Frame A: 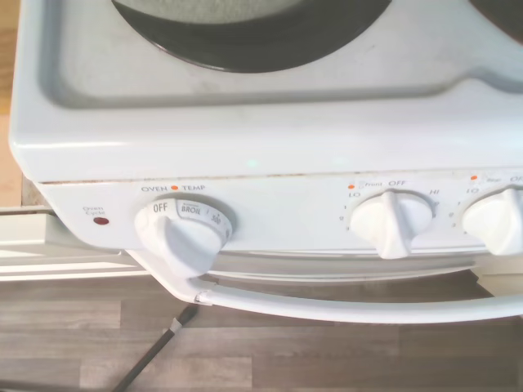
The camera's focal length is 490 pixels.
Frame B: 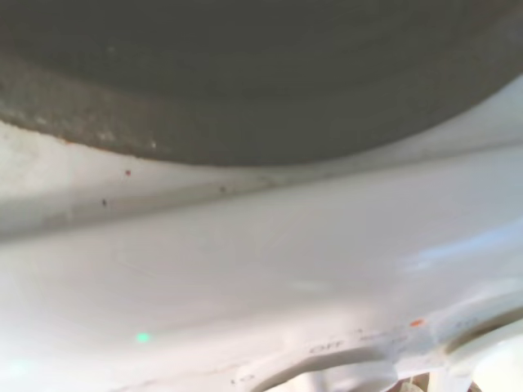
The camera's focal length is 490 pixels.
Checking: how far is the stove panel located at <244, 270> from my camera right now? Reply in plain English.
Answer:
102 mm, roughly.
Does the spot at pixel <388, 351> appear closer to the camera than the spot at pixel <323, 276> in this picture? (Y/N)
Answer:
N
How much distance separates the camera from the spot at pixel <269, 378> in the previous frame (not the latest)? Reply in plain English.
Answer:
About 1132 mm.
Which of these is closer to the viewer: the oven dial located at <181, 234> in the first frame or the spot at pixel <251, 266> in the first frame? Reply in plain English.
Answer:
Looks like the oven dial located at <181, 234> in the first frame.
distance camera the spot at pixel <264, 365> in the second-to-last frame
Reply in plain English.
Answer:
It's roughly 1137 mm from the lens.
